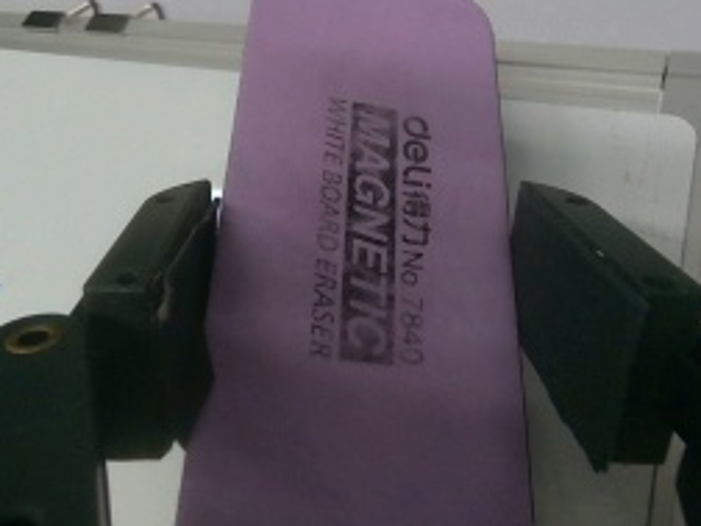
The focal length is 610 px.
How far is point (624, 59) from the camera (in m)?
0.147
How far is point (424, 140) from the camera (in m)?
0.091
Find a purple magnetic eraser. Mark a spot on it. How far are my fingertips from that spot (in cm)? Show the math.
Where the fingertips would meet: at (350, 232), depth ≈ 11.2 cm
Purple magnetic eraser: at (357, 435), depth ≈ 7.6 cm
Ahead = object depth - fingertip depth = 7.6 - 11.2 = -3.6 cm
Right of the fingertips ≈ -0.2 cm
Down from the fingertips ≈ 2.4 cm
Total distance = sqrt(ahead^2 + right^2 + down^2) = sqrt((-3.6)^2 + (-0.2)^2 + 2.4^2) = 4.3 cm
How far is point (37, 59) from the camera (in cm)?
22.5
